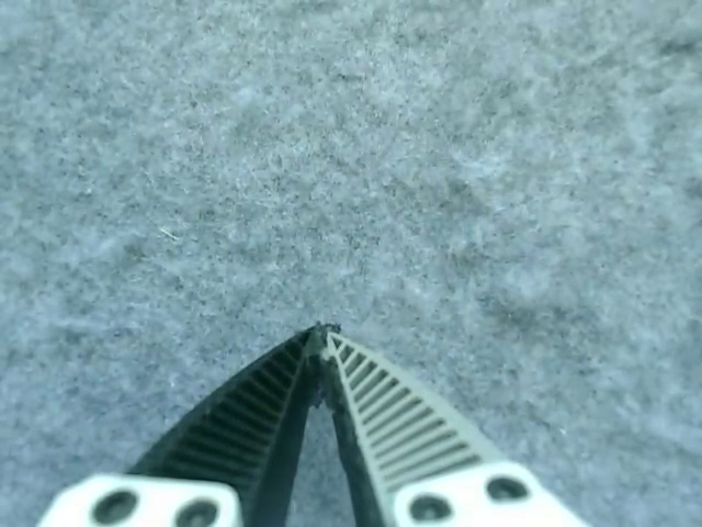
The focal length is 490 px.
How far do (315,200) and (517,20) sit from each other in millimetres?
82

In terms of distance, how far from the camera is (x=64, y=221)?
0.15m

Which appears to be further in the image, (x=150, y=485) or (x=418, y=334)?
(x=418, y=334)

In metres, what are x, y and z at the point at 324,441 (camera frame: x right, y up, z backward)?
(-0.007, -0.049, -0.135)

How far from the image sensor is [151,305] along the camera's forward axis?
142 millimetres

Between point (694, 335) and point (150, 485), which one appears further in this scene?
point (694, 335)

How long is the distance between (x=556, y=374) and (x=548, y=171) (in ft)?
0.19

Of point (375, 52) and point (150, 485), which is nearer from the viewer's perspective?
point (150, 485)

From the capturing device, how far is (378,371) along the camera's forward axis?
10.9cm

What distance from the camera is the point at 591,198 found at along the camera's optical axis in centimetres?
14.3

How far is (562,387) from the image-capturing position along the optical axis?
0.14 metres

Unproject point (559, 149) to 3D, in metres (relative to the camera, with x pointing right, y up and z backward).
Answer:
(0.061, 0.033, -0.145)

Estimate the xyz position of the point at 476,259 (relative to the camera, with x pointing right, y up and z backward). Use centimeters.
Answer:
(3.6, 0.1, -14.2)

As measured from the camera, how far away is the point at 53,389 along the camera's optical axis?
139 millimetres

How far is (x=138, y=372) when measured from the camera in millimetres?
139

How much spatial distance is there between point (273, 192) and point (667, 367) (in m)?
0.12

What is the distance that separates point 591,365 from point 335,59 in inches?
4.54

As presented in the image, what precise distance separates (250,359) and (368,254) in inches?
1.76

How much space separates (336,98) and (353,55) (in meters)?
0.01

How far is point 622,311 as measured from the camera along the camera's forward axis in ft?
0.46

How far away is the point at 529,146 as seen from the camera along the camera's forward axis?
146mm
